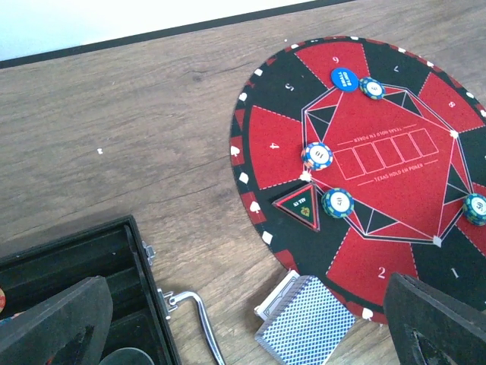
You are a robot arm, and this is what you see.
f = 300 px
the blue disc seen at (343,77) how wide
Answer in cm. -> About 4.9 cm, judging by the image.
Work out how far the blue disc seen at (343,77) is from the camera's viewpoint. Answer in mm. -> Looks like 499 mm.
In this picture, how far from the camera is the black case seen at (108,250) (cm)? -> 32.1 cm or so.
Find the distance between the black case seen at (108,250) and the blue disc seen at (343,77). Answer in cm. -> Just about 44.0 cm.
